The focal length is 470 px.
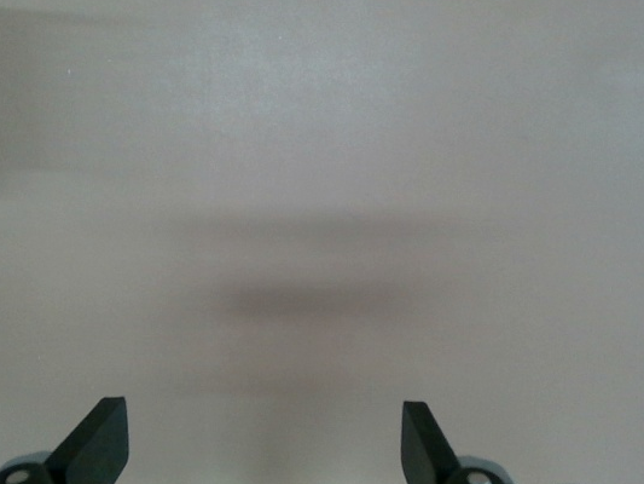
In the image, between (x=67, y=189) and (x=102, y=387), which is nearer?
(x=67, y=189)

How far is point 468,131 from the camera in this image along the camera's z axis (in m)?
0.56

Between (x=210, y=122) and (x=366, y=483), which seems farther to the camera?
(x=366, y=483)

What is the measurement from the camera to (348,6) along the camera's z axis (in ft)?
1.71

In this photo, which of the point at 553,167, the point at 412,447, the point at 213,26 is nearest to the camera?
the point at 412,447

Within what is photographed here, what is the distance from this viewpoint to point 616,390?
0.65 metres

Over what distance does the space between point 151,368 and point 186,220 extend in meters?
0.20

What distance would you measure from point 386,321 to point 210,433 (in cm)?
27.9

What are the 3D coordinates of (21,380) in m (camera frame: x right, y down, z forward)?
(-0.391, 0.180, 0.585)

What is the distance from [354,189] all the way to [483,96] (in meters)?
0.18

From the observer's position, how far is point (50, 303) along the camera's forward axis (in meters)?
0.57

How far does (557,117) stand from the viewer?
0.56 m

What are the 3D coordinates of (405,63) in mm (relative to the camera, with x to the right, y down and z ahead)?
(95, -204, 538)

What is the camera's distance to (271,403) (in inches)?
24.25

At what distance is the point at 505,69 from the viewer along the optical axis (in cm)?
54.8

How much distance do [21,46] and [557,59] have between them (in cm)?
61.3

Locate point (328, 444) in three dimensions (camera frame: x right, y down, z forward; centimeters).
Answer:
(0.8, 27.5, 63.5)

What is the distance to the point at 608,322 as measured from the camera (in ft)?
2.05

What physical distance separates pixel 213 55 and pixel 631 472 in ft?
2.58

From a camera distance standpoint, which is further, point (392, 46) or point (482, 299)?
point (482, 299)

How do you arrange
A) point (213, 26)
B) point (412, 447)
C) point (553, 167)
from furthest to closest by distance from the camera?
point (553, 167)
point (213, 26)
point (412, 447)

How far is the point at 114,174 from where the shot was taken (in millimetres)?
541

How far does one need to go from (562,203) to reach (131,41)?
54.5 centimetres
